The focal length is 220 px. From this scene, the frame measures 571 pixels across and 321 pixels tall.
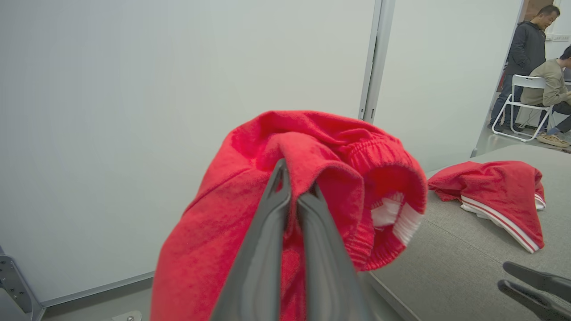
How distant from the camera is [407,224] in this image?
0.401 feet

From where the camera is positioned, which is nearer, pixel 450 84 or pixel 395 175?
pixel 395 175

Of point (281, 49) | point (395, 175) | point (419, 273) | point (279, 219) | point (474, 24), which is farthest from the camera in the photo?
point (474, 24)

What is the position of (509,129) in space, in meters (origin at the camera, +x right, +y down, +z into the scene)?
(2.772, -0.288, 2.557)

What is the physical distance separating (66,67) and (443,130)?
4.399 feet

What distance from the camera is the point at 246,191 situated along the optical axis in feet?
0.317

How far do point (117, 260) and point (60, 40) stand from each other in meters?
0.513

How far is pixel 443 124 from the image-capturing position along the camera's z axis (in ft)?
3.347

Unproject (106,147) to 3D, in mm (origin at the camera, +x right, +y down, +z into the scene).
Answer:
(-379, -13, 449)

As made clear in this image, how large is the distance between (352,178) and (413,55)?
0.880 meters

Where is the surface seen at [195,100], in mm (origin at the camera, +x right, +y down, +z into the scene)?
(-208, -123, 499)

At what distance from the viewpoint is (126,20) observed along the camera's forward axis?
1.275 feet

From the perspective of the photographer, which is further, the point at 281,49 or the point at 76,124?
the point at 281,49

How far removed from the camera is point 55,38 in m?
0.351

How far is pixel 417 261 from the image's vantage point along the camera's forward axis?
45.6 centimetres

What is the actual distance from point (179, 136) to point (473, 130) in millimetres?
1481

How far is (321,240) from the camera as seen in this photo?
65 millimetres

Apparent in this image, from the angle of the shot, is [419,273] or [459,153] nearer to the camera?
[419,273]

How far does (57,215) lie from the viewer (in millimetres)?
446

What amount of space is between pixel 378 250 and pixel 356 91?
67.4 centimetres

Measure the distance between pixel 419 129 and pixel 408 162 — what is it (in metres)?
0.994

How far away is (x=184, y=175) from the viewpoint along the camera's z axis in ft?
1.800

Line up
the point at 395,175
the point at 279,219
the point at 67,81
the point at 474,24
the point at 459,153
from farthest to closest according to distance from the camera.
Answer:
the point at 459,153, the point at 474,24, the point at 67,81, the point at 395,175, the point at 279,219
